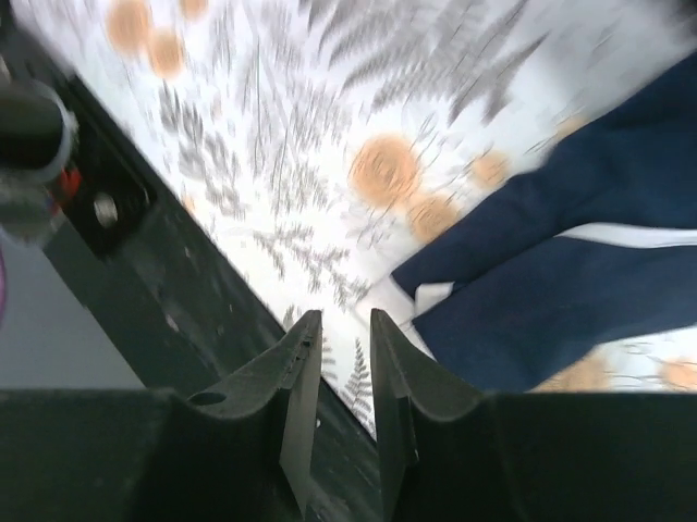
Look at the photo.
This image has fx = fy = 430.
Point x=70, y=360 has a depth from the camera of 0.342m.
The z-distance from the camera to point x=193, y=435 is 0.043m.
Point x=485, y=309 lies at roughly 0.215m from the camera.
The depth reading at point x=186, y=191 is 0.292m.
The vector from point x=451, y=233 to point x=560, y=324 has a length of 0.070m.
